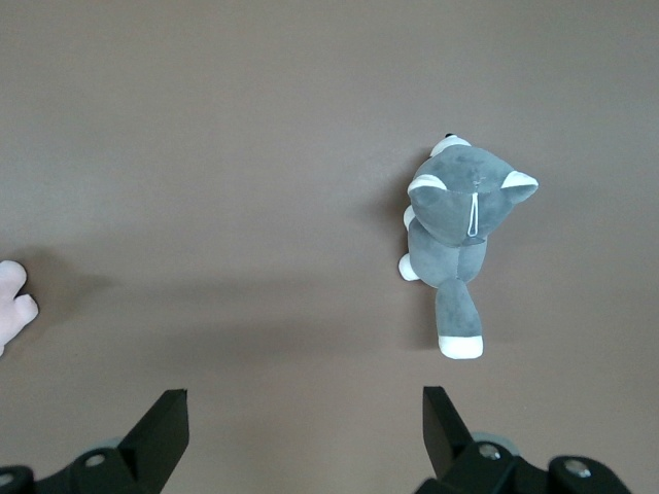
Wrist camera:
[request] the spot at x=584, y=468 further from lens than the spot at x=374, y=204
Reply YES or NO.
[reply] NO
[request] Estimate how far from the lens the spot at x=18, y=451 is. Round it.
[reply] 61 cm
[request] Where along the depth axis is the spot at x=609, y=170, counting from the camera? Round it.
[reply] 57 cm
[request] How far does the camera sit from the spot at x=53, y=363? Round it.
[reply] 60 cm
[request] the depth at the spot at x=486, y=310? Round it.
[reply] 59 cm
[request] Need depth of the spot at x=67, y=367 from the camera. Round it.
[reply] 60 cm
[request] Can you measure the spot at x=53, y=363 to the spot at x=609, y=170? Round it.
[reply] 87 cm
